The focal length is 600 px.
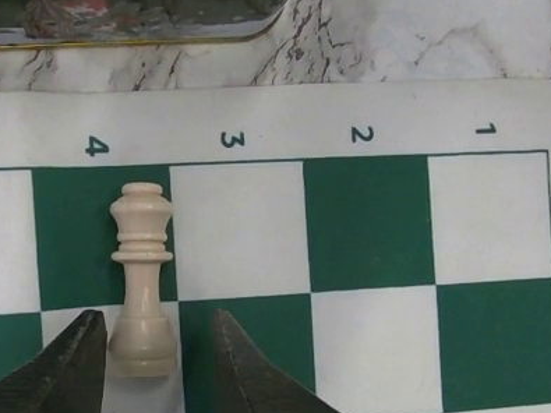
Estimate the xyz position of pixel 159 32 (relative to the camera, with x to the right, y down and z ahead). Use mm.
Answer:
(-31, -45, 159)

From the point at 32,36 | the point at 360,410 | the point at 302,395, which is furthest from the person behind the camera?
the point at 360,410

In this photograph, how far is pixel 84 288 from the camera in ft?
0.51

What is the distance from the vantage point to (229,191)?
16.7cm

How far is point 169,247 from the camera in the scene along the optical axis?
6.35 inches

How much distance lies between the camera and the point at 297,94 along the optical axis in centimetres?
17.4

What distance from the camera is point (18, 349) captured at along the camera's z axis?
0.487 feet

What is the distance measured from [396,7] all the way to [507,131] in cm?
4.8

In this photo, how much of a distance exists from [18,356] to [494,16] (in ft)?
0.55

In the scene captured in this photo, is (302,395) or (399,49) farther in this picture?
(399,49)

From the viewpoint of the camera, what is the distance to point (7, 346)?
0.15 metres

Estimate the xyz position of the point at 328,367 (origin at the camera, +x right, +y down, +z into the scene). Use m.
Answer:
(0.014, 0.045, 0.170)

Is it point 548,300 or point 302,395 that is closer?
point 302,395

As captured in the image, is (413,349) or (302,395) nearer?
(302,395)

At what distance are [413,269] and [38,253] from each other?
105mm

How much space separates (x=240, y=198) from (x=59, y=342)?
70 millimetres

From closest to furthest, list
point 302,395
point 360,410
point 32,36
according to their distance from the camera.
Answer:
point 302,395 < point 32,36 < point 360,410

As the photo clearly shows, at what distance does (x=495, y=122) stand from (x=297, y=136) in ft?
0.20

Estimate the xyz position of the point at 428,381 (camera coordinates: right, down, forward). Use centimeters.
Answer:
(4.3, 5.0, 17.7)

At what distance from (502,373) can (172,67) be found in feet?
0.42

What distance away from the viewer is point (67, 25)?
14.7 cm

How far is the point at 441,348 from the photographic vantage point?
17.9 centimetres

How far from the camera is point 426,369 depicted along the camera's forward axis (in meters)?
0.18
